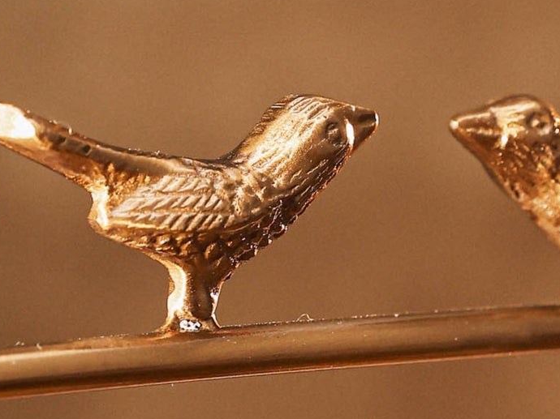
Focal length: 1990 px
the small metal bird sculpture at (199, 190) depth value: 12cm.
